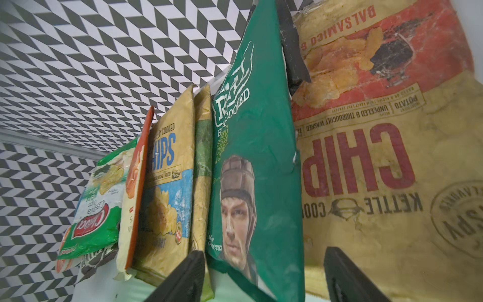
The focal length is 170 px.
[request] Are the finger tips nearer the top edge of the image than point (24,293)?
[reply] Yes
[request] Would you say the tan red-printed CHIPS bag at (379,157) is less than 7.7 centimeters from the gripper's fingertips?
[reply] No
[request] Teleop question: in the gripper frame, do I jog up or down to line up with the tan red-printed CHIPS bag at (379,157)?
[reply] Up
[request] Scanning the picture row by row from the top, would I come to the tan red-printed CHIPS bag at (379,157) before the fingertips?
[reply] Yes
